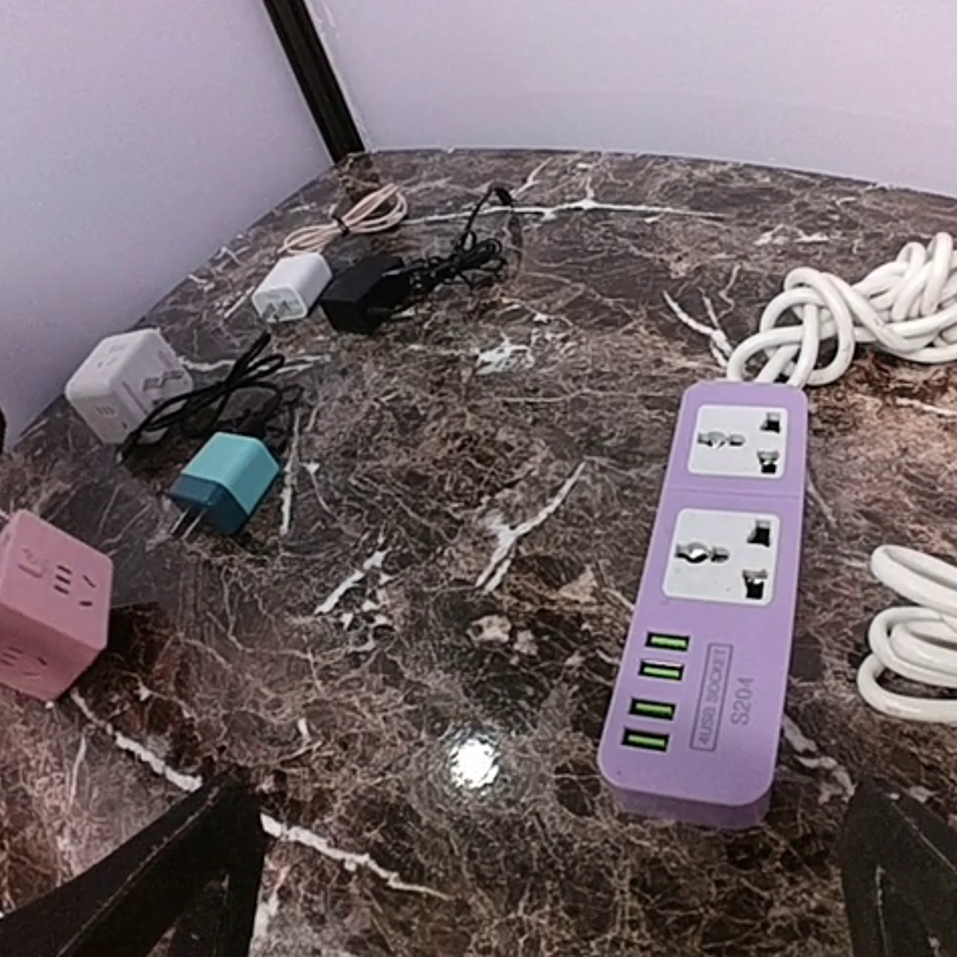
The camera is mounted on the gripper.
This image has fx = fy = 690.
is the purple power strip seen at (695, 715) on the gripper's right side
Yes
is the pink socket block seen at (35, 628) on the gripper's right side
No
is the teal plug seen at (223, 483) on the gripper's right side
No
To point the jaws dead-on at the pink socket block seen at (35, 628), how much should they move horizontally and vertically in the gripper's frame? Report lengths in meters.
0.23 m to the left, 0.08 m down
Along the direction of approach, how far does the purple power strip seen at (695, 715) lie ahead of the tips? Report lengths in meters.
0.07 m
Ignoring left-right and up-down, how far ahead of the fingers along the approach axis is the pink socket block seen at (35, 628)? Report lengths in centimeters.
12 cm
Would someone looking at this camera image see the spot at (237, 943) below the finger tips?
Yes
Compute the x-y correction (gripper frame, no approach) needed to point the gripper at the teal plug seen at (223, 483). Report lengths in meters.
0.16 m to the left, 0.05 m down
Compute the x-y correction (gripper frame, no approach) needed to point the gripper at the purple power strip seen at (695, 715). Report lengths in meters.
0.04 m to the right, 0.05 m down
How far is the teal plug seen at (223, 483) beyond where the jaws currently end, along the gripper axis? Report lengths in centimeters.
21 cm
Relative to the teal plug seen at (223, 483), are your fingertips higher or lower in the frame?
Lower
